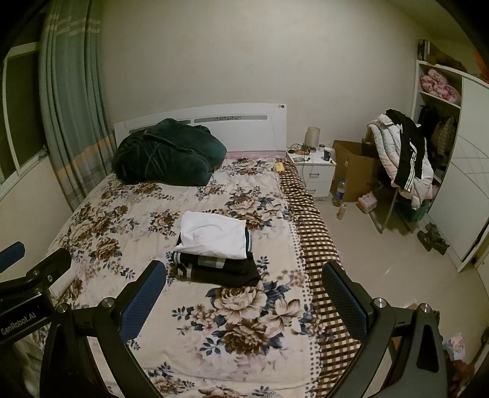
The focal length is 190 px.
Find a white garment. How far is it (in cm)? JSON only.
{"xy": [206, 234], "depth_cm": 62.0}
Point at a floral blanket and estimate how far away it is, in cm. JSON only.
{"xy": [277, 337], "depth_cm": 47.0}
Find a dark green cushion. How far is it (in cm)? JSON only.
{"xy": [172, 152], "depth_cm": 111.8}
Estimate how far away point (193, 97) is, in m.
1.303
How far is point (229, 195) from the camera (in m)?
1.057
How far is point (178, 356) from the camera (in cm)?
41.1
